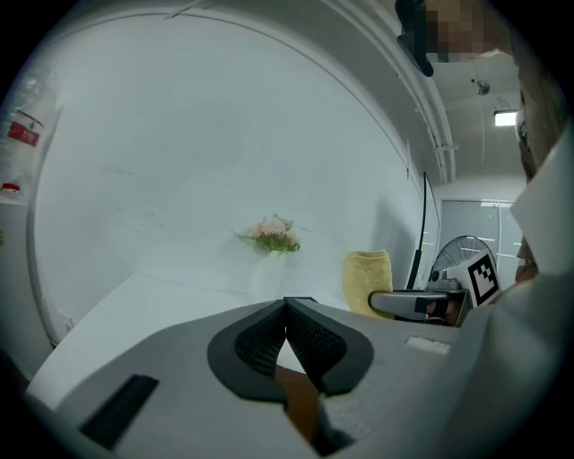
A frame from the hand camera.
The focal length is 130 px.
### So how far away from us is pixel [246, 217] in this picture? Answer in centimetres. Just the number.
46.4

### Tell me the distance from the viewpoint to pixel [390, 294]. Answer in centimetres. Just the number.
14.1

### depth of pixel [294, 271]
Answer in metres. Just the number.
0.576

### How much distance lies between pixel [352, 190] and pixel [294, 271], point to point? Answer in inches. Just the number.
22.1

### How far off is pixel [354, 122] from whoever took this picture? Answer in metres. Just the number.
0.749

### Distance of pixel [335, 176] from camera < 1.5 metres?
Yes.

